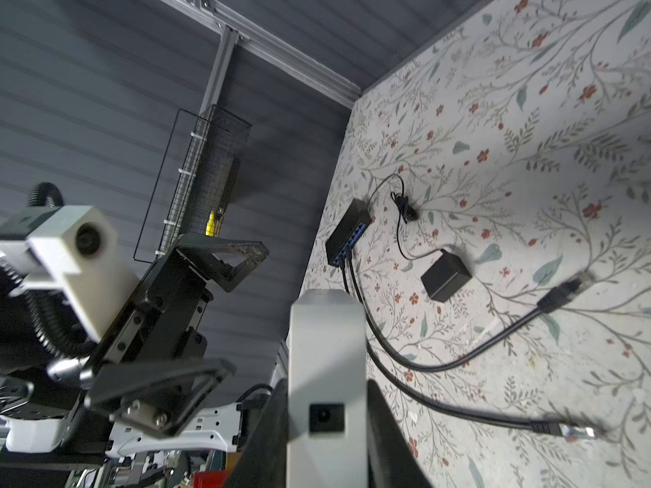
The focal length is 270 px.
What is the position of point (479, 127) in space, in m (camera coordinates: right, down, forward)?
(0.208, -0.147, 0.364)

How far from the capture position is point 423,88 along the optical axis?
1.656ft

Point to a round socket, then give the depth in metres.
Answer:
[326, 418], 0.073 metres

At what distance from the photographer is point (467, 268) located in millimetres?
328

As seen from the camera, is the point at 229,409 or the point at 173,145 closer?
the point at 229,409

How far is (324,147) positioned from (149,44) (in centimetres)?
48.7

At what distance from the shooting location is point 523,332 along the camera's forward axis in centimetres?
25.8

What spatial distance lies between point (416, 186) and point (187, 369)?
1.332 feet

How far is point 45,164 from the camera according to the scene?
0.604m

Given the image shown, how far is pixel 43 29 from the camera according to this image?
22.87 inches

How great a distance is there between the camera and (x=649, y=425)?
17.9 cm

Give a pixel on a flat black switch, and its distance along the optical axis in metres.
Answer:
[348, 234], 0.578 metres

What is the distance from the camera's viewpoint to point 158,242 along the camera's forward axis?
690mm

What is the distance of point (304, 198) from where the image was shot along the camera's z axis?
0.829 m

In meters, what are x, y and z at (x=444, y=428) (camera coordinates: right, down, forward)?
(0.132, 0.191, 0.306)

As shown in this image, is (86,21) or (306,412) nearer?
(306,412)

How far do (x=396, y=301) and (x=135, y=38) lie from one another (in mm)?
801

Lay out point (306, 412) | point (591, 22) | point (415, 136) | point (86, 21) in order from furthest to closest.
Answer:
point (86, 21), point (415, 136), point (591, 22), point (306, 412)
